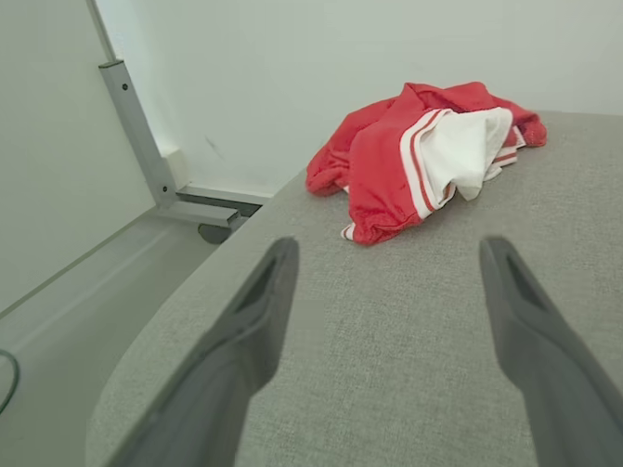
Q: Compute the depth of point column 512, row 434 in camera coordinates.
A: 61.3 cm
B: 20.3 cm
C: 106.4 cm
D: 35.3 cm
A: B
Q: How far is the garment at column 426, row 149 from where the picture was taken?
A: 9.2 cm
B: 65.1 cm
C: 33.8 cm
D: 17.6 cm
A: C
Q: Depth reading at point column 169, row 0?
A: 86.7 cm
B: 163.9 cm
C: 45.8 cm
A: A
